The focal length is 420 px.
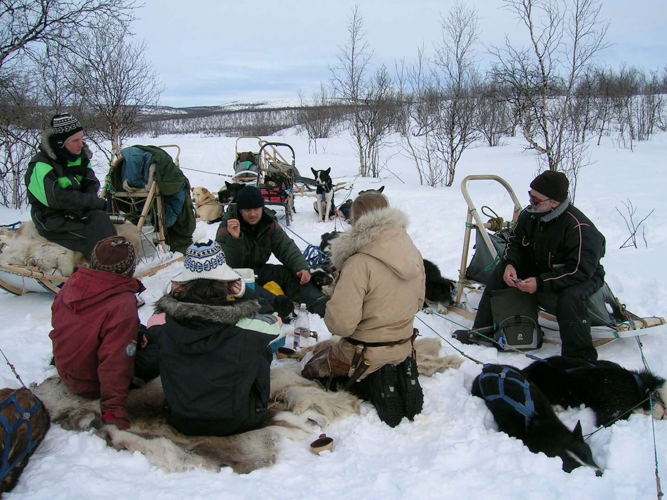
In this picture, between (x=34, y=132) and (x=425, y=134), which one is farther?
(x=425, y=134)

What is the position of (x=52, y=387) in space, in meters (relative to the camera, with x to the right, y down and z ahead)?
(-1.55, 0.76, 2.32)

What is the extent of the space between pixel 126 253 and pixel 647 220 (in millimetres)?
6083

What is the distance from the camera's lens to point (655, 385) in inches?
86.8

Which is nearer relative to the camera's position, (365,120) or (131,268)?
(131,268)

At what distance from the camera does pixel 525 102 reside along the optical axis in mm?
8664

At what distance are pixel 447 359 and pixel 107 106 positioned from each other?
10.2m

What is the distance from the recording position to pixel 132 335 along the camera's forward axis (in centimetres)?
217

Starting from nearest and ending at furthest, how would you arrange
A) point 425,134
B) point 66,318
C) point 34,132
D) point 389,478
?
1. point 389,478
2. point 66,318
3. point 34,132
4. point 425,134

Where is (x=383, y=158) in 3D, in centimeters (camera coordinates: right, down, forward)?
(207, -379, 1733)

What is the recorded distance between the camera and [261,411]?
216 cm

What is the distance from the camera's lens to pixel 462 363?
2930 mm

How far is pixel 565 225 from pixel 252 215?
8.24 feet

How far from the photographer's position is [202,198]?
740 centimetres

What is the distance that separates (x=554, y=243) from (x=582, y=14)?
17.8 ft

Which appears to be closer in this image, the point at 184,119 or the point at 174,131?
the point at 174,131

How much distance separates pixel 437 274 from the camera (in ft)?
13.1

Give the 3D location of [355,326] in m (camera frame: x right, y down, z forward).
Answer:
(0.11, 0.41, 2.24)

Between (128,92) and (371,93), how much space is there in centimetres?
675

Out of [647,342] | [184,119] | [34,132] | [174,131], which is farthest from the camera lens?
[184,119]

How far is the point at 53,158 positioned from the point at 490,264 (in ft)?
12.8

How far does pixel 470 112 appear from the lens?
10.7 metres

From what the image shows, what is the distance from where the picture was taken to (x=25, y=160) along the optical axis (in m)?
9.43
